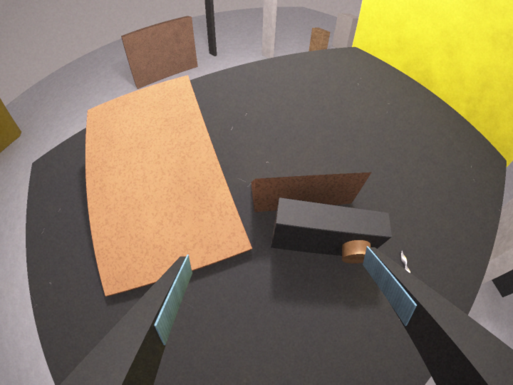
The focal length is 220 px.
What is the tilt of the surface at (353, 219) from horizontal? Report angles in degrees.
0
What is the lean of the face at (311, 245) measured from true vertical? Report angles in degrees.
0
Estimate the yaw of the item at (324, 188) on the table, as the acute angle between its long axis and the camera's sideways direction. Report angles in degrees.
6
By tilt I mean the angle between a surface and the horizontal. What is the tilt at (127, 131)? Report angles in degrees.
14
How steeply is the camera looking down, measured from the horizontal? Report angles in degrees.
56
